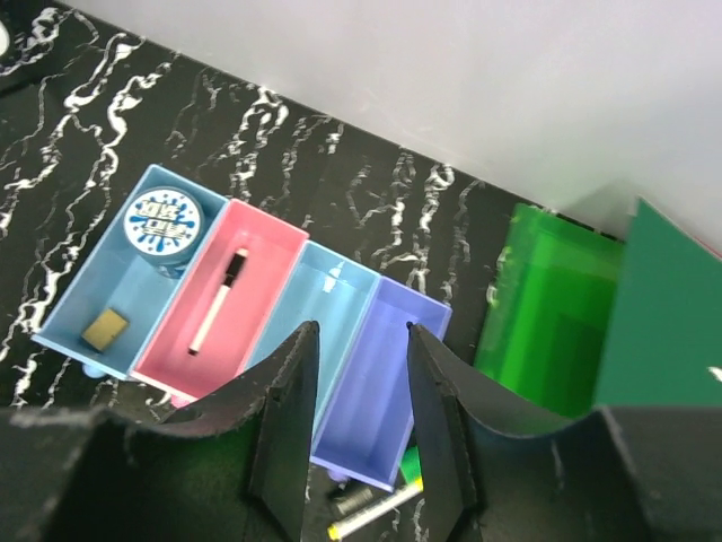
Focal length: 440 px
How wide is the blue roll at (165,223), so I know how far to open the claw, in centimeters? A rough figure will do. Around 6 centimeters.
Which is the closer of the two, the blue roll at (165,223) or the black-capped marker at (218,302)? The blue roll.
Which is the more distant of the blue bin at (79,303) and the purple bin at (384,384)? The purple bin.
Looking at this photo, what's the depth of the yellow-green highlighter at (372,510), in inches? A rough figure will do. Around 16 inches.
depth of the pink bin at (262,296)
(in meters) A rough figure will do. Around 0.44 meters.
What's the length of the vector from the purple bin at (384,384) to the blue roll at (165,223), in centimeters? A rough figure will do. Around 26 centimeters.
